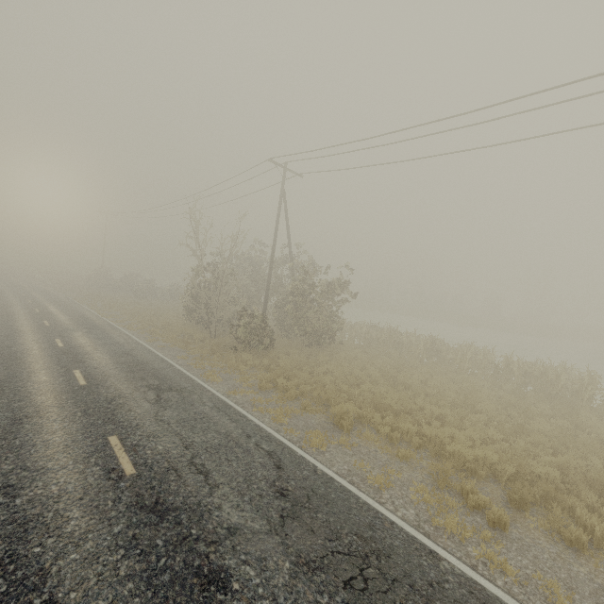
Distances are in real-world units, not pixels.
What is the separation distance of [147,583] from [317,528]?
8.86ft

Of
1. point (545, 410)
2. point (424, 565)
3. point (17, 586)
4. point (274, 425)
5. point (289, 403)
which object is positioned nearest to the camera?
point (17, 586)

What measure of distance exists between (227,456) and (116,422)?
3.43 m

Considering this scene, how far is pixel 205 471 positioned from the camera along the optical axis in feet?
21.5

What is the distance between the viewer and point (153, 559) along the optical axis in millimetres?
4477

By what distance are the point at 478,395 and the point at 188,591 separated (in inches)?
507

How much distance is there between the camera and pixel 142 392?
406 inches

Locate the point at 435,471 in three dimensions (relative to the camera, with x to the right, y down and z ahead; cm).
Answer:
(317, 402, 717)

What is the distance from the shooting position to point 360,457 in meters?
8.13

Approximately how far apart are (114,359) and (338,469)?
11.2 meters

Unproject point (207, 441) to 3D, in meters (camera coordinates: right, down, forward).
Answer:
(-2.44, 3.57, 7.75)

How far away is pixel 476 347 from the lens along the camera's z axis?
20172 mm

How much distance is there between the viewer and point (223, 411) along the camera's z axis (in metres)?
9.57

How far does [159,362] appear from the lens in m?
13.8

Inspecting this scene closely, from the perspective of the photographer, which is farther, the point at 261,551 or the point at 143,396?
the point at 143,396

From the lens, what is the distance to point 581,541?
574 centimetres

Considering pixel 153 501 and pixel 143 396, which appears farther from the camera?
pixel 143 396

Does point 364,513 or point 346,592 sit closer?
point 346,592

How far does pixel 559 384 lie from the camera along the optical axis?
1389 cm

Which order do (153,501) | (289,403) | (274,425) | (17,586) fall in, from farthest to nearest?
(289,403), (274,425), (153,501), (17,586)

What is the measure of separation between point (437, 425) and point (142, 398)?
9881 millimetres

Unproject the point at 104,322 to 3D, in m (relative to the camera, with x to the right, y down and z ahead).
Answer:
(-14.23, 1.46, 21.73)
